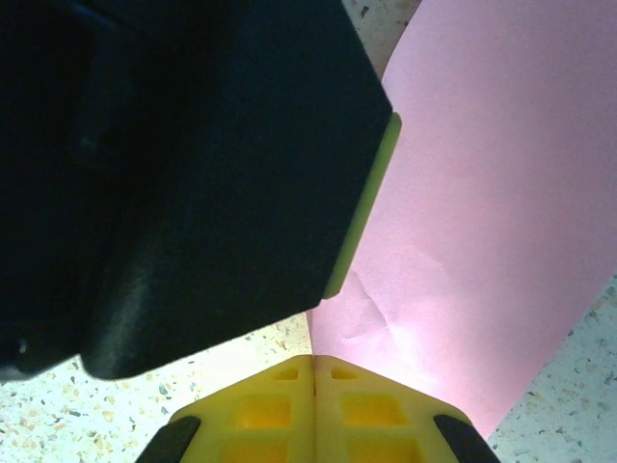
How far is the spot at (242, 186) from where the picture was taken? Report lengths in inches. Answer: approx. 1.8 inches
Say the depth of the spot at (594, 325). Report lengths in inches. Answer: approx. 4.9 inches
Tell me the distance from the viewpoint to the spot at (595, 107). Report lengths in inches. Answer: approx. 4.7 inches
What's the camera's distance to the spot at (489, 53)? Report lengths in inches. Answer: approx. 4.7 inches
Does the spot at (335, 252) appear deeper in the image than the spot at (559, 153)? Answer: nope
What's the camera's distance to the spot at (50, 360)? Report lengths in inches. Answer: approx. 1.7 inches
